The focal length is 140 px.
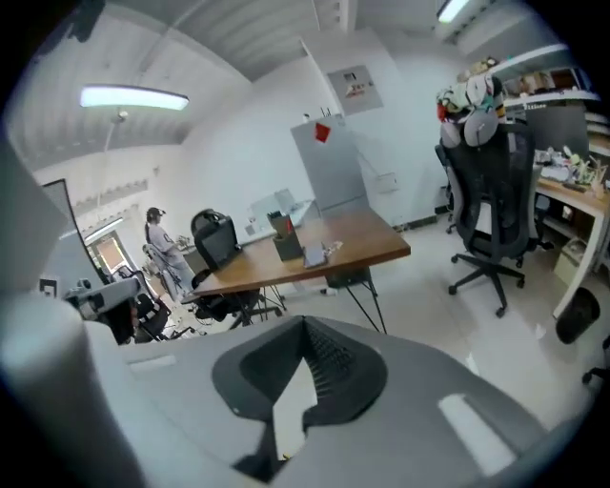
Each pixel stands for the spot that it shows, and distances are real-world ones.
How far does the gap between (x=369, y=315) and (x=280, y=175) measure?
6.321ft

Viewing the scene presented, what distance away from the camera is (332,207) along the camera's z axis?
4.644ft

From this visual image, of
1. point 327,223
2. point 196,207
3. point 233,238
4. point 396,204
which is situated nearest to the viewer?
point 327,223

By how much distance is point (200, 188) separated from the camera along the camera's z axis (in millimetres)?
2105

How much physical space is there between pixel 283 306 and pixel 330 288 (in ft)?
1.631

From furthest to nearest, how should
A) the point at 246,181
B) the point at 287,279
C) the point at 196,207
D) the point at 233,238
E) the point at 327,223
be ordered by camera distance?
1. the point at 196,207
2. the point at 246,181
3. the point at 233,238
4. the point at 327,223
5. the point at 287,279

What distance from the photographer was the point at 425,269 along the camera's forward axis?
108.8 centimetres

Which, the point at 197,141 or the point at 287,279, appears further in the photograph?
the point at 197,141

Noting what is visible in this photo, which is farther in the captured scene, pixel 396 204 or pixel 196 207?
pixel 196 207

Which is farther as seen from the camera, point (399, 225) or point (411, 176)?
point (399, 225)

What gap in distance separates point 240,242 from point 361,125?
1.806m

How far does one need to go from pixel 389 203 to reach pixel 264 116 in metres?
2.032

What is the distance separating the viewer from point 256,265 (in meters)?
0.648

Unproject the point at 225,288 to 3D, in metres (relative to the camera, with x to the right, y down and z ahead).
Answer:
(-0.351, 0.189, 0.566)

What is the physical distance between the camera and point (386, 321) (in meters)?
0.865

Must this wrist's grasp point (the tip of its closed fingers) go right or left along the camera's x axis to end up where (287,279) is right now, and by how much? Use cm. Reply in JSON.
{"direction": "left", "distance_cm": 5.6}

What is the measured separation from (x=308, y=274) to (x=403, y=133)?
1981 millimetres

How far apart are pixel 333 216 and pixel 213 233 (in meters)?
0.795

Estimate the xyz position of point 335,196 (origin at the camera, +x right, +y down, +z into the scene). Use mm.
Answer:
(297, -480, 1372)

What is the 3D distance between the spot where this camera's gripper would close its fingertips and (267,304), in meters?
1.595

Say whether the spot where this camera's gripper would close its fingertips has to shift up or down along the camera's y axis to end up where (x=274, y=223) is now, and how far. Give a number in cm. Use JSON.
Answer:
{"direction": "up", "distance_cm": 14.1}

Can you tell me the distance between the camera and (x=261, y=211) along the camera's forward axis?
1.285 meters

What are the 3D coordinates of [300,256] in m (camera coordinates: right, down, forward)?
(-0.021, 0.046, 0.555)

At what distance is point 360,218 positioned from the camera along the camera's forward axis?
26.50 inches

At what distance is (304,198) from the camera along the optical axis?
1958mm

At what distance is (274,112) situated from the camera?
58.98 inches

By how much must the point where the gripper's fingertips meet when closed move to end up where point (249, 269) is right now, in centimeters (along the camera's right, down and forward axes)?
(-25.9, 6.0, 53.6)
